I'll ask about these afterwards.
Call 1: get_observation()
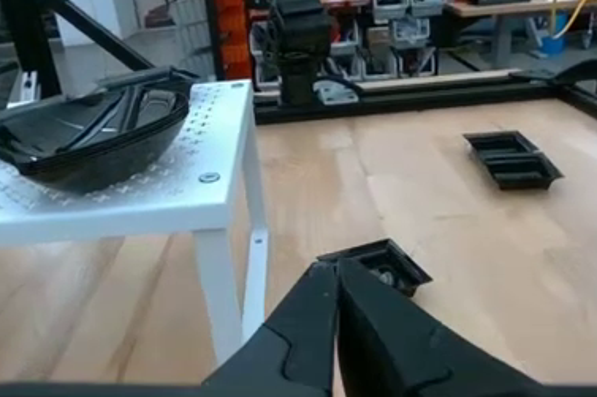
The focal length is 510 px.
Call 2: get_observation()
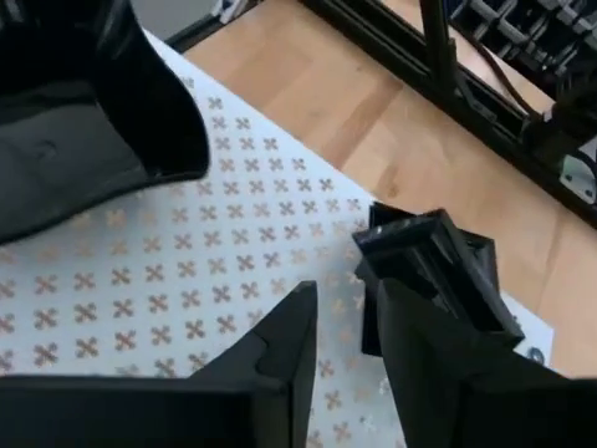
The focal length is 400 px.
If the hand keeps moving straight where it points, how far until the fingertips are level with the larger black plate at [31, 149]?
about 0.047 metres
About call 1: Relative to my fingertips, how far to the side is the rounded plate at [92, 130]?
0.094 metres left
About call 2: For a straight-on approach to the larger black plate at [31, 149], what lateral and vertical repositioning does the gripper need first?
0.109 metres left; 0.031 metres up
